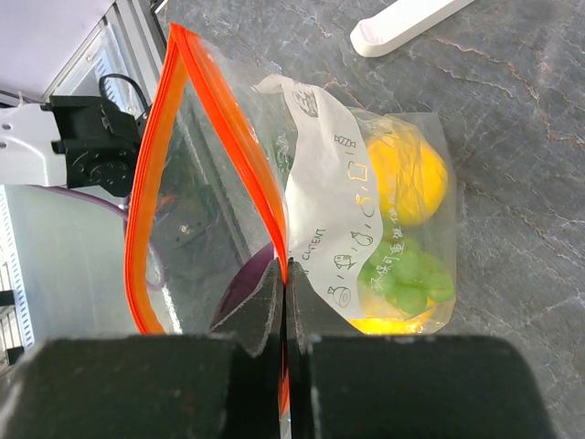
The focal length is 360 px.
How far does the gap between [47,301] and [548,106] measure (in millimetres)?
740

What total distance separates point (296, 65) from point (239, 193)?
152mm

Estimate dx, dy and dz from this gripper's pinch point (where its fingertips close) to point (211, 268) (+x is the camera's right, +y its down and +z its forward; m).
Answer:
(-0.092, 0.036, 0.276)

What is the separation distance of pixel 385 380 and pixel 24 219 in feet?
2.69

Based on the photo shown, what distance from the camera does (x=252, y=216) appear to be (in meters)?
0.40

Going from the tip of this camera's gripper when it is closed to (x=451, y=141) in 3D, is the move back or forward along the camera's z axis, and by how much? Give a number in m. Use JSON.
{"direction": "forward", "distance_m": 0.151}

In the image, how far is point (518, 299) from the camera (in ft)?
0.89

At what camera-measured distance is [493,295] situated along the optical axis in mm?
279

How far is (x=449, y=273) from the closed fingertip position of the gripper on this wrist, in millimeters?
194

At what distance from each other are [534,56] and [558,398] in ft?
0.84

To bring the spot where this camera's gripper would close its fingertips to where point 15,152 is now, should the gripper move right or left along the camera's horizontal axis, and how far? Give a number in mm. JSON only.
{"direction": "left", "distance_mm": 232}

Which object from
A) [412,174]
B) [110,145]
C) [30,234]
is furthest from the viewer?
[30,234]

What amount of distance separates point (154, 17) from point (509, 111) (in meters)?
0.49

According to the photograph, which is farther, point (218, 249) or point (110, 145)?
point (218, 249)

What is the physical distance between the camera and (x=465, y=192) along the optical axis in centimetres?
29.2

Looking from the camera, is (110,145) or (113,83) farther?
(113,83)

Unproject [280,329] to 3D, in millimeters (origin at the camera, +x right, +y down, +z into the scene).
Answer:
(-3, 26, 84)

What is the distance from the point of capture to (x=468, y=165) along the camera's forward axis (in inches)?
11.50

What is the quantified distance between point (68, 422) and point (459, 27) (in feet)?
1.19

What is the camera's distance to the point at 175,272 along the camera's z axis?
17.91 inches

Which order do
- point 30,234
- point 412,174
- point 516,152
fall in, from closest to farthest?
point 412,174
point 516,152
point 30,234

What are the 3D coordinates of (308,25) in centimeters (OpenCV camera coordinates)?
(1.9, -20.7, 37.6)

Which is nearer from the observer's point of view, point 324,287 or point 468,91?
point 324,287

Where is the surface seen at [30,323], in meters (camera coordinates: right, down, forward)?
(-0.470, 0.186, 0.639)

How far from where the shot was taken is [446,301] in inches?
10.93

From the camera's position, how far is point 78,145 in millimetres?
317

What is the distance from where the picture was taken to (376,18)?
315mm
